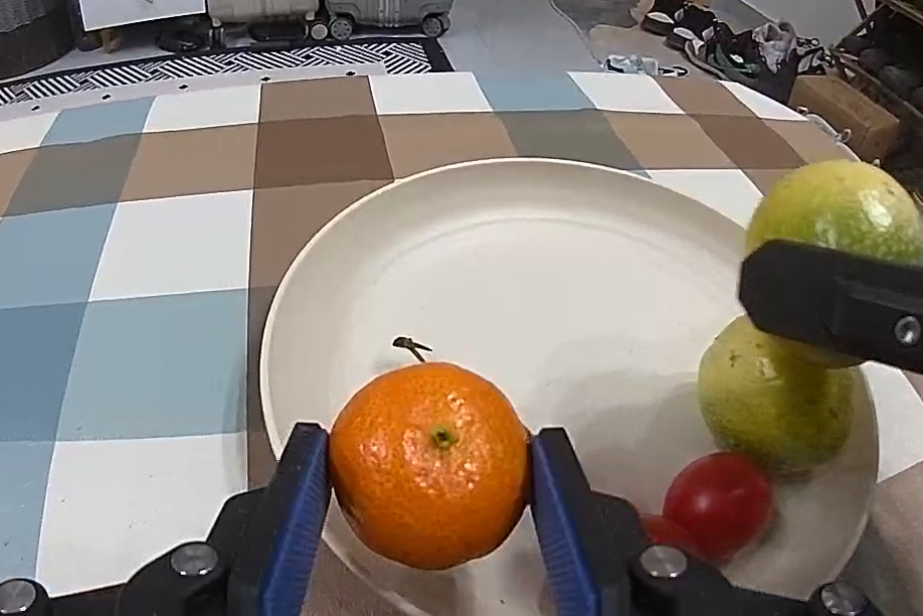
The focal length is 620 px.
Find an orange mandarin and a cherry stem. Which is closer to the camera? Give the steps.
Orange mandarin: pixel (429, 463), depth ~ 10.7 cm
Cherry stem: pixel (412, 345), depth ~ 21.6 cm
Comparison: 10.7 < 21.6
Closer: orange mandarin
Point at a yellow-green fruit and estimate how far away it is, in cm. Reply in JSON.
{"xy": [774, 401], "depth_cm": 16.1}
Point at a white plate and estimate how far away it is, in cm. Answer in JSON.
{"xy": [508, 255], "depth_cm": 25.6}
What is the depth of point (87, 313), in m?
0.23
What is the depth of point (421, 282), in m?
0.24
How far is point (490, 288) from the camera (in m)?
0.24
